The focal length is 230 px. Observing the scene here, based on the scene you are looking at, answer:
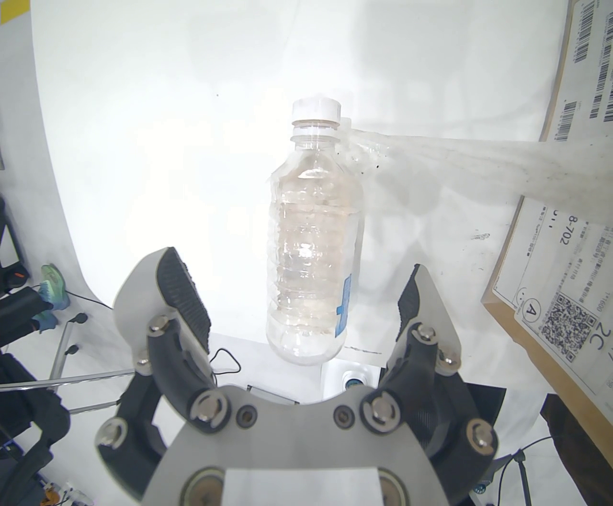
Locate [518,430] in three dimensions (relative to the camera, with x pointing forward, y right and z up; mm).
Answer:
(563, 613, -489)

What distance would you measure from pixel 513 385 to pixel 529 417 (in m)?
0.611

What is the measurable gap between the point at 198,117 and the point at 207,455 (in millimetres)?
218

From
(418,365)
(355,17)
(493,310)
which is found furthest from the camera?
(493,310)

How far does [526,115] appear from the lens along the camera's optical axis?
0.449 feet

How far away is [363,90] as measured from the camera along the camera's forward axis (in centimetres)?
15.4

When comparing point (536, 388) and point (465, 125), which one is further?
point (536, 388)

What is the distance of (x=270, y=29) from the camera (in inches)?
5.99

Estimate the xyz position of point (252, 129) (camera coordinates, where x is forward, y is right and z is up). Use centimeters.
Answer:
(17.9, -3.6, 9.9)

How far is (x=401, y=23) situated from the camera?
135mm

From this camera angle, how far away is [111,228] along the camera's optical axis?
24.9 centimetres

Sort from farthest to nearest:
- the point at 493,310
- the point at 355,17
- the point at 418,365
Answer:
the point at 493,310
the point at 355,17
the point at 418,365

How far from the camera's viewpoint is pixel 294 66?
157 millimetres

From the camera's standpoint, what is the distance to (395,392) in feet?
0.211

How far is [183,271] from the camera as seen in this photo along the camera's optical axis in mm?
109

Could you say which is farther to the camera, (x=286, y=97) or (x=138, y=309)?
(x=286, y=97)

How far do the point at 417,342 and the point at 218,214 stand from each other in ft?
0.620

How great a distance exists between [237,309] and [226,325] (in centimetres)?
2.9

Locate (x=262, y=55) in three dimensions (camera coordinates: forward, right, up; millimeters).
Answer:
(159, -26, 144)

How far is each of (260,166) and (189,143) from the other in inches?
2.66

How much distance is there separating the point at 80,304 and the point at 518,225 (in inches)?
73.51

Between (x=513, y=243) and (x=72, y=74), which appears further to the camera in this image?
(x=72, y=74)

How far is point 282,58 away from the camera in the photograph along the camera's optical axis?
157mm
